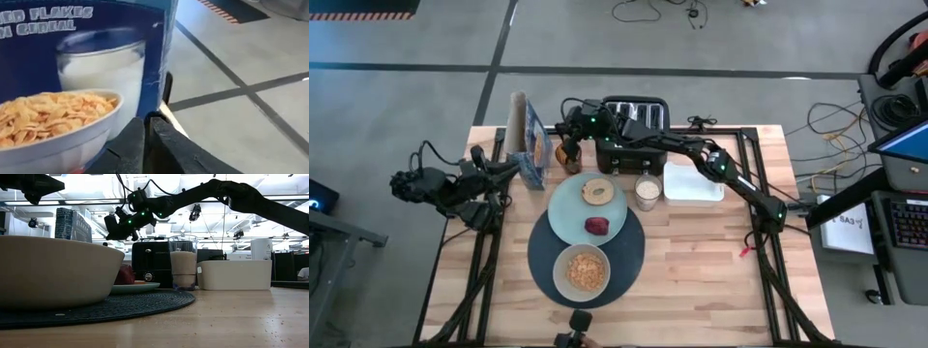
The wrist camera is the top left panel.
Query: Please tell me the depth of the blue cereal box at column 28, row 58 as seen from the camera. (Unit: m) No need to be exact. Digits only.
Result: 0.15
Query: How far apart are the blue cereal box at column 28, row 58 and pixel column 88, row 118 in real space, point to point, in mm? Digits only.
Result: 67
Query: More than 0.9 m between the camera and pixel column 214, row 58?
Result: Yes
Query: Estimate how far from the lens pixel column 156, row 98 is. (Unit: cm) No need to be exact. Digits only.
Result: 22
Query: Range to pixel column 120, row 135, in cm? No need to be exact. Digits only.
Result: 9
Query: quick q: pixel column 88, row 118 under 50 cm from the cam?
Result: Yes
